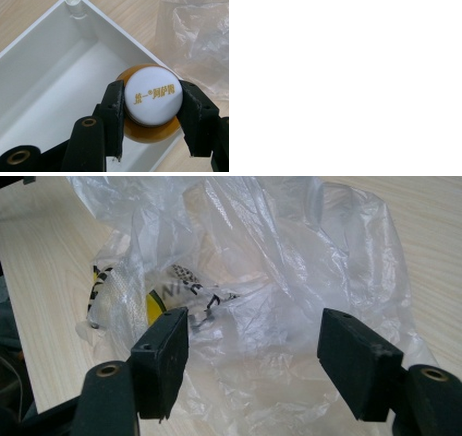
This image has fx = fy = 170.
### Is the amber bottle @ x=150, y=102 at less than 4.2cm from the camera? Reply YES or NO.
NO.

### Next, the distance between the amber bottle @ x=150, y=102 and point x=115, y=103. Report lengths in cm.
2.1cm.

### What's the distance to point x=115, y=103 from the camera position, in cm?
7.9cm.

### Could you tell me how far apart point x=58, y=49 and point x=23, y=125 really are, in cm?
12.0cm.

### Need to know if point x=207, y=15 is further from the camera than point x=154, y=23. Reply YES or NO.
NO.

